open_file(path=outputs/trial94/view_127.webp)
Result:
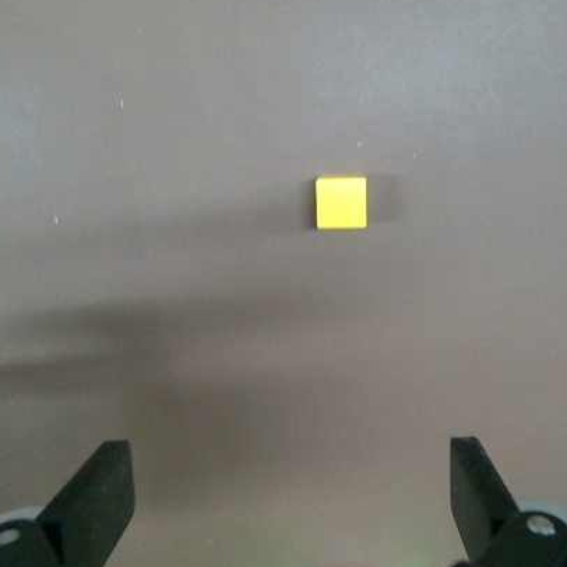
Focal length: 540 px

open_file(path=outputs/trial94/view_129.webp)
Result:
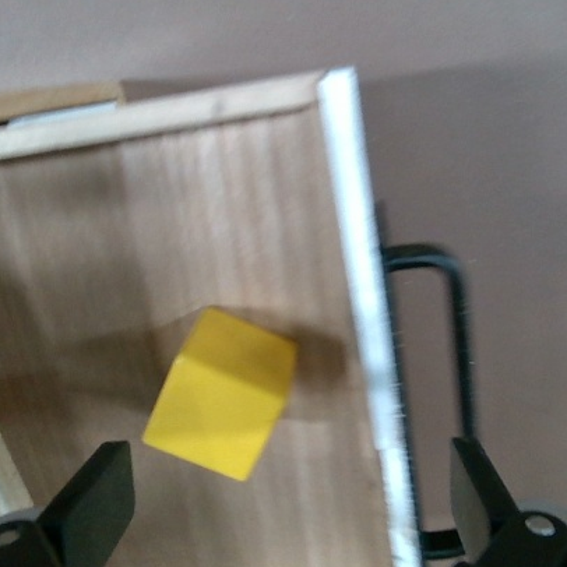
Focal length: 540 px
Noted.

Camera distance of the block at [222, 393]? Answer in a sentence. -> It's 19.4 centimetres away.
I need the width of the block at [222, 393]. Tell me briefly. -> About 4.3 centimetres.
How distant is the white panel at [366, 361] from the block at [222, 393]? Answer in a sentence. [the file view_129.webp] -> I get 5.4 centimetres.
